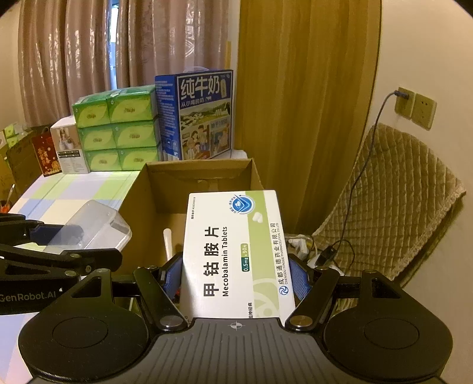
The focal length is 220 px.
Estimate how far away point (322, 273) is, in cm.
8.8
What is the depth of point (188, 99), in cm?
50.0
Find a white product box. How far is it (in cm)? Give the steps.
Location: (235, 268)
Edge pixels: (183, 254), (287, 257)
Span in the image = sqrt((287 - 183)**2 + (257 - 254)**2) = 104 px
Actual span ~ 6.1 cm
Distance = focal length * actual span / span in the image = 220 * 6.1 / 104 = 12.9 cm
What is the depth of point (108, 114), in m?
0.486
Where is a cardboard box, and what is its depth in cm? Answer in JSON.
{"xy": [194, 102], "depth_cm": 51.7}
